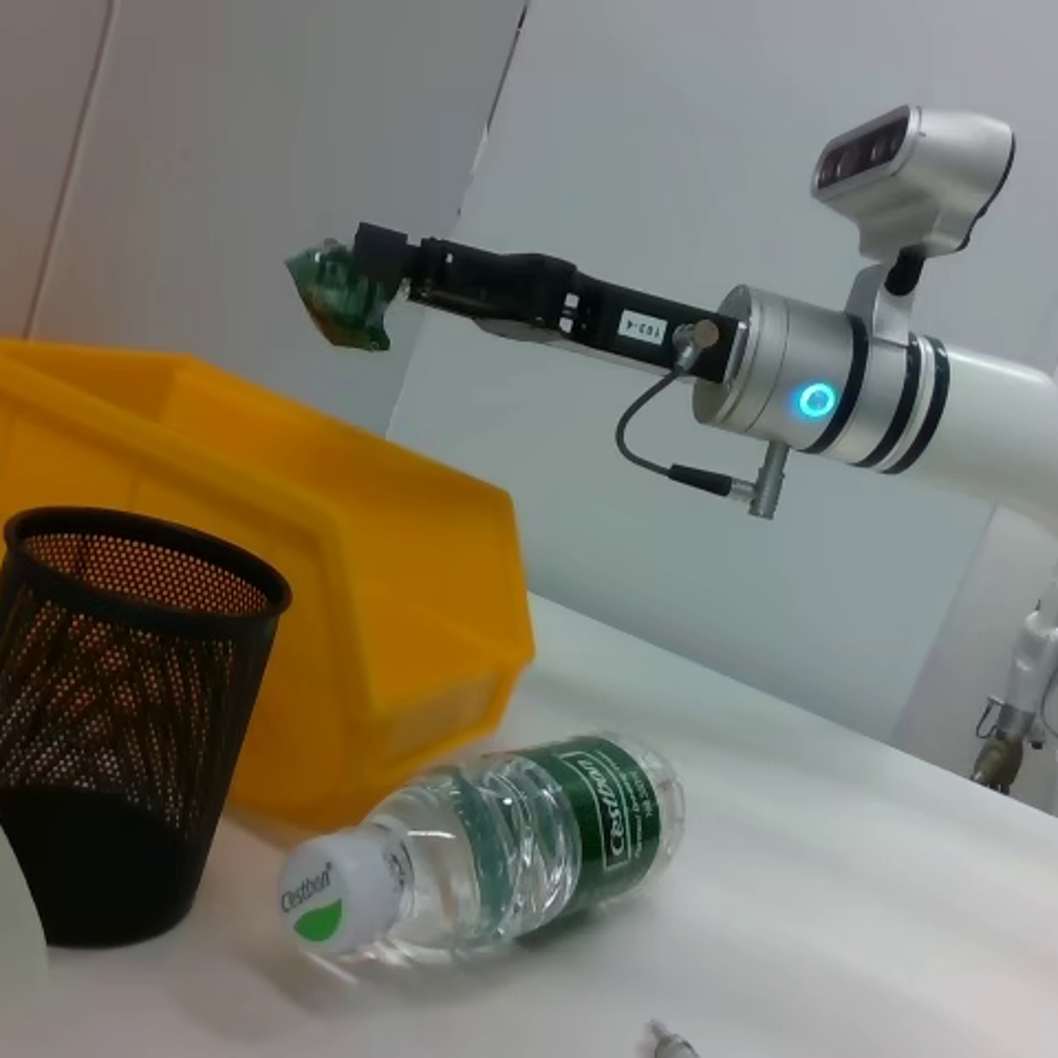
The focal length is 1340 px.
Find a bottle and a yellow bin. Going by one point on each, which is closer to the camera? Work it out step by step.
Bottle: pixel (492, 847), depth ≈ 42.4 cm
Yellow bin: pixel (404, 644), depth ≈ 58.1 cm
Comparison: 42.4 < 58.1
Closer to the camera: bottle
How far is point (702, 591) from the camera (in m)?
0.918
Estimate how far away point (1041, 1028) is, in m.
0.534
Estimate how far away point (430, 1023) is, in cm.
40.1
